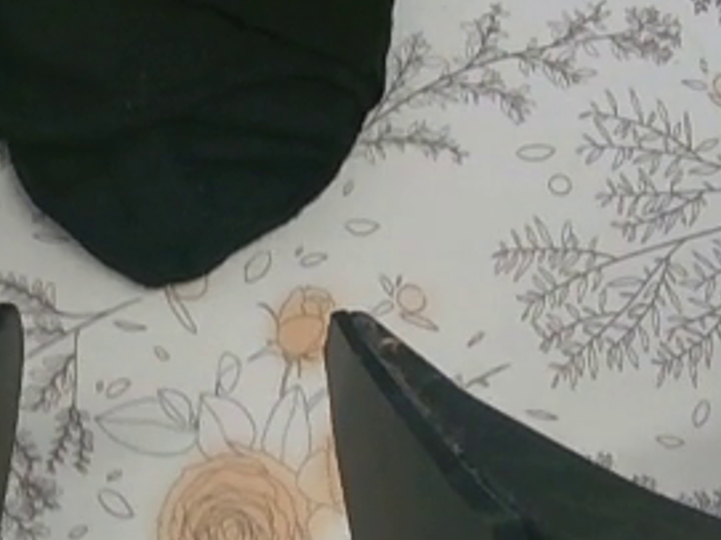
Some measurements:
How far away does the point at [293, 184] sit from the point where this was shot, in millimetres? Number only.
266
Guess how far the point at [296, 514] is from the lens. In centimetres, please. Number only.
27.1
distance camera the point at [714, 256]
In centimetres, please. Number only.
31.5
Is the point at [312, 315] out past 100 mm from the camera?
Yep
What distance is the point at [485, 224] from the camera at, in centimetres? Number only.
29.7
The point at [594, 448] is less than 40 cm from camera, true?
Yep
